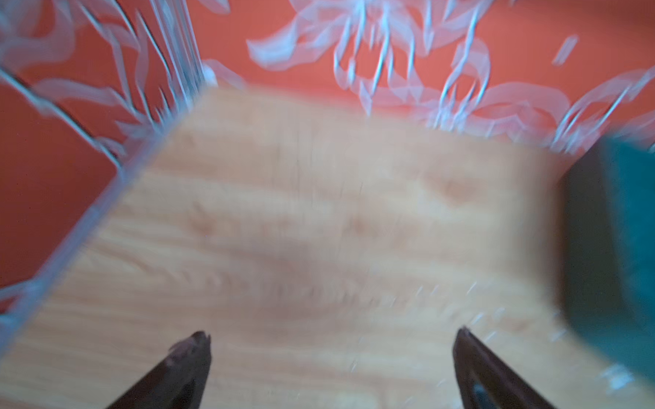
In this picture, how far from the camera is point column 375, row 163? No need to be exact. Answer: 15 inches
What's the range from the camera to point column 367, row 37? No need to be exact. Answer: 16 inches
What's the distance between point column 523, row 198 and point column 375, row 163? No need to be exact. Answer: 9 inches
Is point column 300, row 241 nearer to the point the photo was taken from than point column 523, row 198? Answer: Yep
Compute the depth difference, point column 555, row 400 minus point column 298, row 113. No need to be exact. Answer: -8 inches
